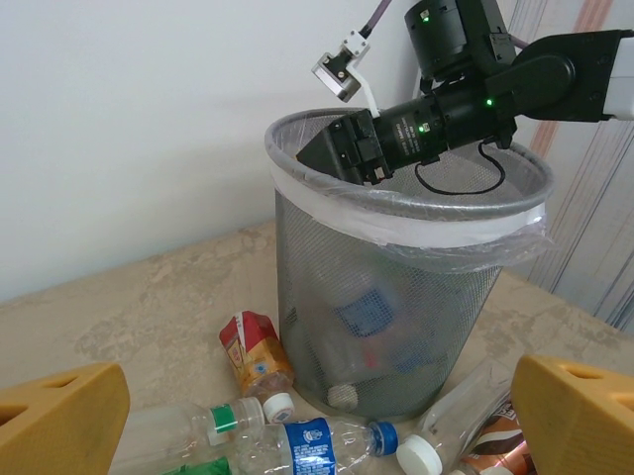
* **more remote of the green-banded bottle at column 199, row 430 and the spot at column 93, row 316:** The spot at column 93, row 316.
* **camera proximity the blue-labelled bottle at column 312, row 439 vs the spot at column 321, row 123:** The blue-labelled bottle at column 312, row 439.
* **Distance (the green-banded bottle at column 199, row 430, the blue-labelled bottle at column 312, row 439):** 0.104 metres.
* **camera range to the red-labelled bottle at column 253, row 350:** 0.423 metres.
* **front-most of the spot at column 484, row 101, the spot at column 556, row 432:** The spot at column 556, row 432.
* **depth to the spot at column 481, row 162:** 0.429 metres.
